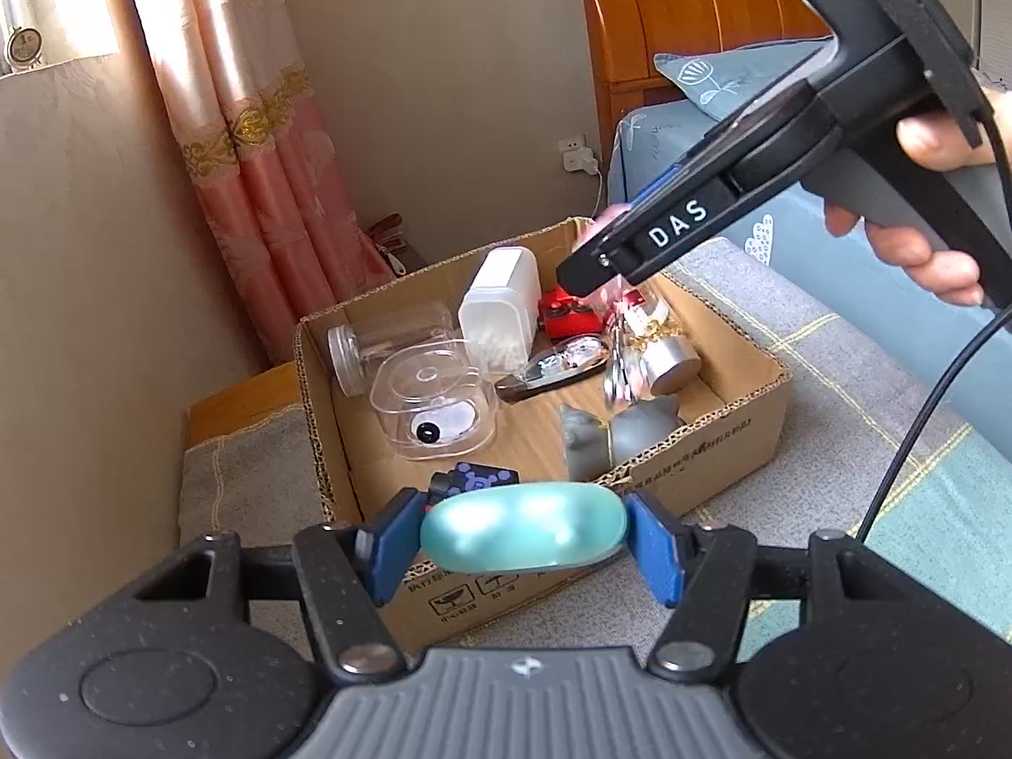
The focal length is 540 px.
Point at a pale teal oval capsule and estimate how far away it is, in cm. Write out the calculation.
Pixel: (518, 527)
Opposite edges: (520, 483), (527, 571)
Span in pixels = √((527 - 520)² + (571 - 483)²) = 88 px
Real span ≈ 2.2 cm
Depth = focal length · real span / span in pixels = 540 · 2.2 / 88 = 13.5 cm
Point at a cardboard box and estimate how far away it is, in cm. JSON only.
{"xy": [732, 409], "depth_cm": 25.3}
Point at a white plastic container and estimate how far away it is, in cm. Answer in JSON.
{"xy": [498, 308], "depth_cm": 36.1}
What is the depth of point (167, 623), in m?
0.058
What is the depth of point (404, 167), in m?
1.309
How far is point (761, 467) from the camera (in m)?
0.314
